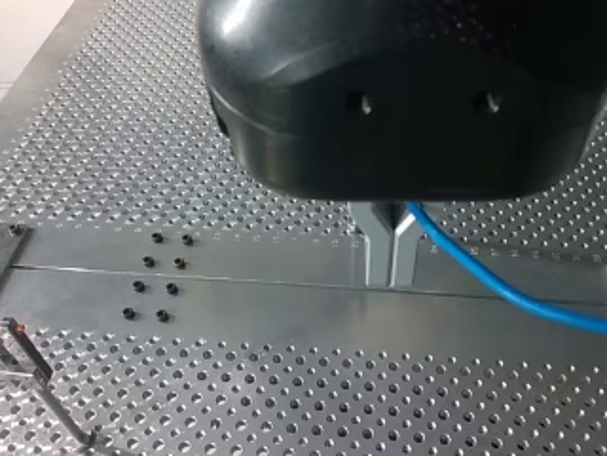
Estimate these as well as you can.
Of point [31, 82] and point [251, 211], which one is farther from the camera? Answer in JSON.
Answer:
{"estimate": "point [31, 82]"}
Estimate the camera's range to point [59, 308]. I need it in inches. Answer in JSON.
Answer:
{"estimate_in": 21.2}
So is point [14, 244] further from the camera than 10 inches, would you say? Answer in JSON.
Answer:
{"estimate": true}
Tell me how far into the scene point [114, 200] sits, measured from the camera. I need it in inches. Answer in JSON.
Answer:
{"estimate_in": 24.8}
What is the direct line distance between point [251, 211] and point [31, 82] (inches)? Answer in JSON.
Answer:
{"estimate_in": 14.8}
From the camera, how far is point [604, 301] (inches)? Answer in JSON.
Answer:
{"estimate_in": 20.4}
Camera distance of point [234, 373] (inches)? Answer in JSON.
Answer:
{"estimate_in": 19.1}
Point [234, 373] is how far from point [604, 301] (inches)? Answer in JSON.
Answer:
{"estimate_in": 13.5}
